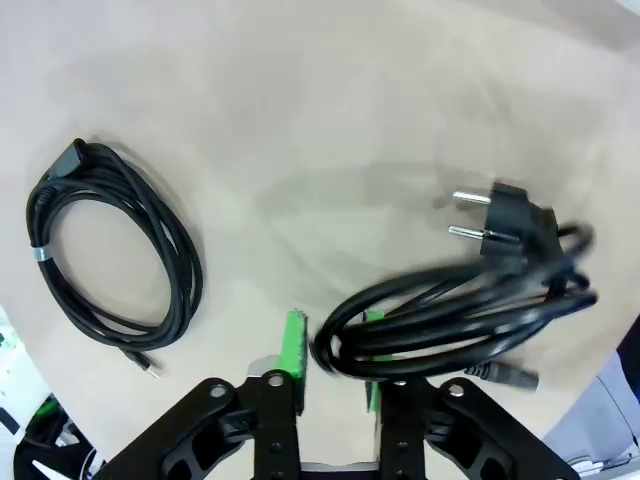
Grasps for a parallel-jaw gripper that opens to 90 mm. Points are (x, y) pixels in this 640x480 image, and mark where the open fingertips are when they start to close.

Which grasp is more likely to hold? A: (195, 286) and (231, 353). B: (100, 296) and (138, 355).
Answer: B

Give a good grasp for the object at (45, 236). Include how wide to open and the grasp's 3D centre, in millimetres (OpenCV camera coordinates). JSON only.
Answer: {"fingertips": [[34, 172], [74, 222]], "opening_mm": 46, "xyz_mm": [-176, -34, 194]}

